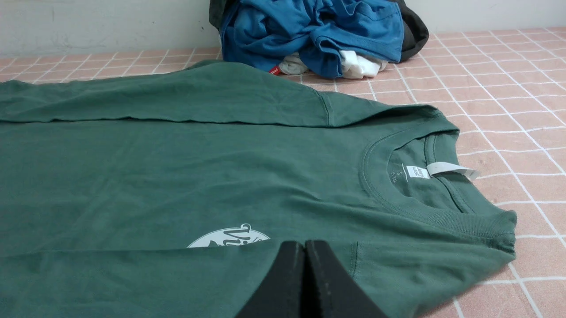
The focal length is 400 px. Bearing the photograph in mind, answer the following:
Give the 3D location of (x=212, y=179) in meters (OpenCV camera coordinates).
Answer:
(-0.081, 0.014, 0.411)

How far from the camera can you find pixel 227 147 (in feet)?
1.499

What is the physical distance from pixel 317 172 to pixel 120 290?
20.7 centimetres

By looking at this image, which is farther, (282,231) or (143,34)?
(143,34)

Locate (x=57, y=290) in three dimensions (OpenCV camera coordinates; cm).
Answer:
(-17.7, 9.4, 30.4)

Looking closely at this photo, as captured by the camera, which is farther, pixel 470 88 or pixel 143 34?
pixel 143 34

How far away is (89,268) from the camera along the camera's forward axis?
1.051ft

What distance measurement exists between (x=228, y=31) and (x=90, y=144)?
10.21 inches

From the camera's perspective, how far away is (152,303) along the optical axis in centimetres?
29.0

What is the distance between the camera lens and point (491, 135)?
17.41 inches

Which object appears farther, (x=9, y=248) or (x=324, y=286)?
(x=9, y=248)

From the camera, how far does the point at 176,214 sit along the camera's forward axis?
0.368 m

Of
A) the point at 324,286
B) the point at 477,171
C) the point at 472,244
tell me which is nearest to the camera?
the point at 324,286

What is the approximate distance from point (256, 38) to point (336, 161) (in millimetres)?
262

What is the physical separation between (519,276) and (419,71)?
1.230 feet

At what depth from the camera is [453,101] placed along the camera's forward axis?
0.512 meters

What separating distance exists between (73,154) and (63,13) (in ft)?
1.424

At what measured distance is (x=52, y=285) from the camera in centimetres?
30.9

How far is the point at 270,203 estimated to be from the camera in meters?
0.373

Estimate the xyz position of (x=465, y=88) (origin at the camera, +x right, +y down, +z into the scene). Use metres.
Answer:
(0.233, -0.104, 0.539)

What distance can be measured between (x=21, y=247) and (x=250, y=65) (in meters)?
0.384

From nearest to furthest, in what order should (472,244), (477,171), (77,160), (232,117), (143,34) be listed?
1. (472,244)
2. (477,171)
3. (77,160)
4. (232,117)
5. (143,34)

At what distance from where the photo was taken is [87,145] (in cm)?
47.8
